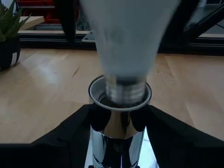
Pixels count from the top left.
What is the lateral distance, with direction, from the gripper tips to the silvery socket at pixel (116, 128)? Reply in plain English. 0.3 cm to the left, approximately.
